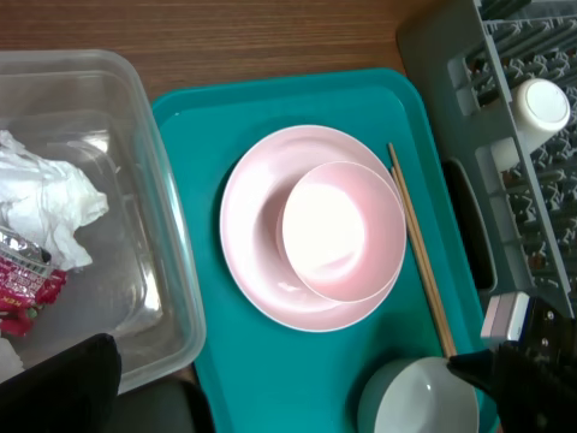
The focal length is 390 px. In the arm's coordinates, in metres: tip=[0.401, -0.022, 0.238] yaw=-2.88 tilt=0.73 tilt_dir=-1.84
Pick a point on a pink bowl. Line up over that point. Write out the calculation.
Pink bowl: pixel (343, 214)
Spot straight below the gripper: (201, 311)
Error right in the picture ≈ 0.146 m
Error up in the picture ≈ 0.081 m
Picture right, in the arm's axes = (cos(yaw), sin(yaw)) = (cos(-2.88), sin(-2.88)) = (-0.966, -0.259)
Picture up, in the arm's axes = (-sin(yaw), cos(yaw)) = (0.259, -0.966)
Move = error right * picture right + error up * picture up = 0.146 * (-0.966, -0.259) + 0.081 * (0.259, -0.966) = (-0.120, -0.116) m
Goal = tip + move = (0.401, -0.022) + (-0.120, -0.116) = (0.281, -0.138) m
Length of the move = sqrt((-0.120)^2 + (-0.116)^2) = 0.167 m
Lined up before moving (within 0.02 m)? 0.167 >= 0.02, so no
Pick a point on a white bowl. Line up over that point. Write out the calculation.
White bowl: pixel (417, 401)
Spot straight below the gripper: (201, 311)
Error right in the picture ≈ 0.230 m
Error up in the picture ≈ -0.100 m
Picture right, in the arm's axes = (cos(yaw), sin(yaw)) = (cos(-2.88), sin(-2.88)) = (-0.966, -0.259)
Picture up, in the arm's axes = (-sin(yaw), cos(yaw)) = (0.259, -0.966)
Move = error right * picture right + error up * picture up = 0.230 * (-0.966, -0.259) + (-0.100) * (0.259, -0.966) = (-0.248, 0.037) m
Goal = tip + move = (0.401, -0.022) + (-0.248, 0.037) = (0.153, 0.015) m
Length of the move = sqrt((-0.248)^2 + 0.037^2) = 0.251 m
Lined up before moving (within 0.02 m)? 0.251 >= 0.02, so no
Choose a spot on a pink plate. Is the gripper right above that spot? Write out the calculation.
Pink plate: pixel (304, 146)
Spot straight below the gripper: (201, 311)
Error right in the picture ≈ 0.102 m
Error up in the picture ≈ 0.141 m
Picture right, in the arm's axes = (cos(yaw), sin(yaw)) = (cos(-2.88), sin(-2.88)) = (-0.966, -0.259)
Picture up, in the arm's axes = (-sin(yaw), cos(yaw)) = (0.259, -0.966)
Move = error right * picture right + error up * picture up = 0.102 * (-0.966, -0.259) + 0.141 * (0.259, -0.966) = (-0.062, -0.163) m
Goal = tip + move = (0.401, -0.022) + (-0.062, -0.163) = (0.339, -0.185) m
Length of the move = sqrt((-0.062)^2 + (-0.163)^2) = 0.174 m
Lined up (within 0.02 m)? 0.174 >= 0.02, so no
